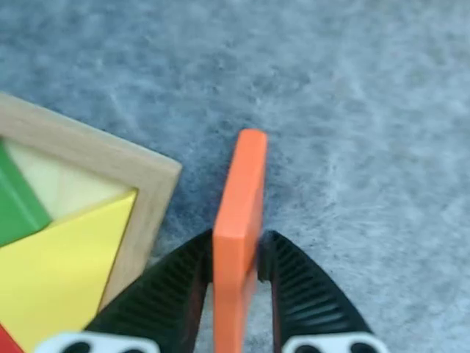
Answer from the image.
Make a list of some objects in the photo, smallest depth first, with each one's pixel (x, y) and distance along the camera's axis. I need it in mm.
- green puzzle piece: [22, 215], 107 mm
- yellow puzzle piece: [64, 188], 112 mm
- wooden puzzle tray: [83, 207], 114 mm
- yellow puzzle piece: [53, 279], 116 mm

